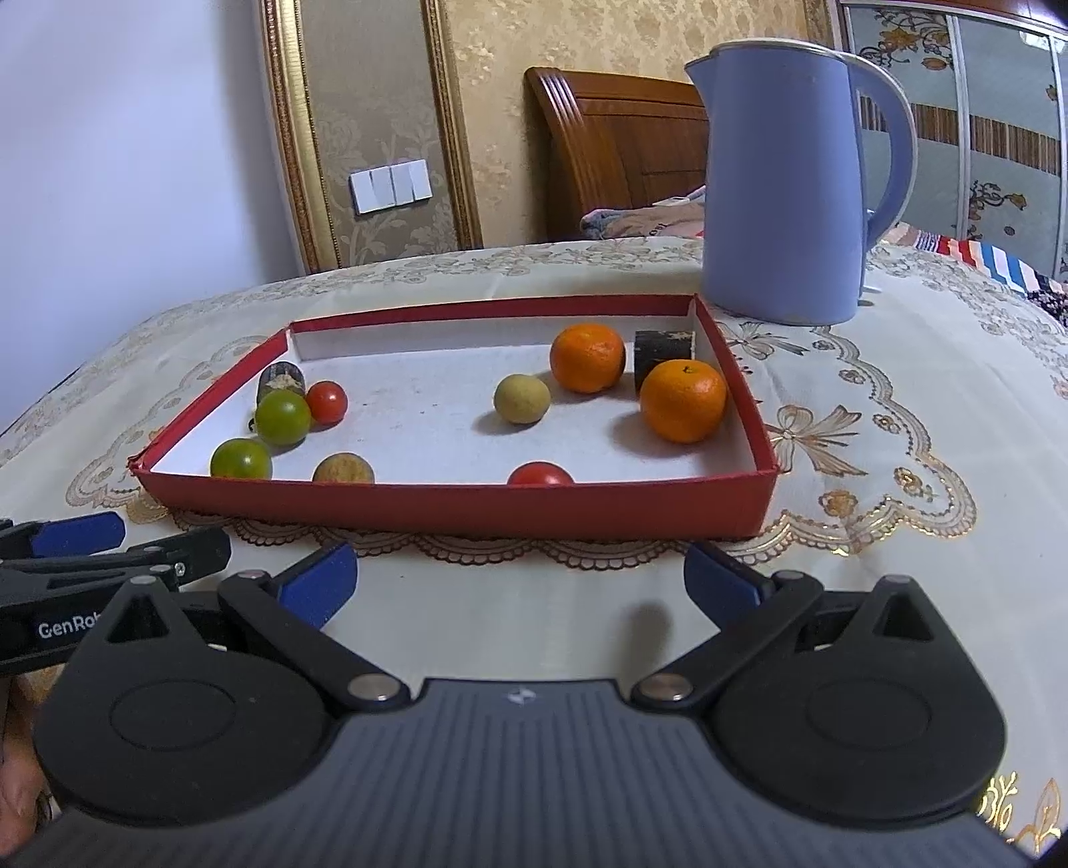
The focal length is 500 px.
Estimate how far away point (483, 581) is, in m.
0.179
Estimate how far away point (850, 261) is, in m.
0.320
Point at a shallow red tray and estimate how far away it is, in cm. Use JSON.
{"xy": [467, 511], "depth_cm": 18.2}
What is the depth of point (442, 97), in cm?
90.6
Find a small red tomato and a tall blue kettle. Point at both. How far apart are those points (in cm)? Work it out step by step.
Small red tomato: pixel (326, 402), depth ~ 27.9 cm
Tall blue kettle: pixel (795, 186), depth ~ 29.9 cm
Gap across the image ~ 35.9 cm
Depth gap = 29.9 - 27.9 = 2.0 cm
Total distance = sqrt(gap across the image**2 + depth gap**2) = sqrt(35.9**2 + 2.0**2) = 36.0 cm
